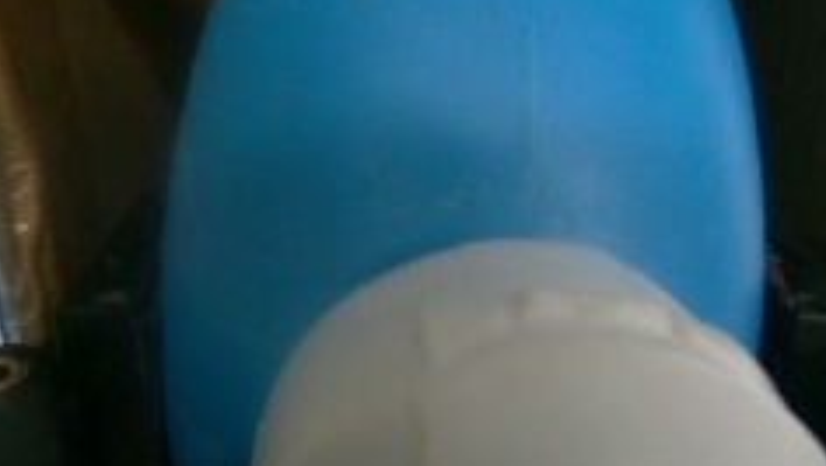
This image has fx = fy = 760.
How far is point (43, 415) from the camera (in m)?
0.06
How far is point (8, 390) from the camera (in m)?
0.07
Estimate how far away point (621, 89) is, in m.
0.07
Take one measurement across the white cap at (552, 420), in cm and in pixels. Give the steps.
Actual span ≈ 3.9 cm
Endpoints: (267, 420), (792, 420)
Span in the image = 792 − 267 = 525 px
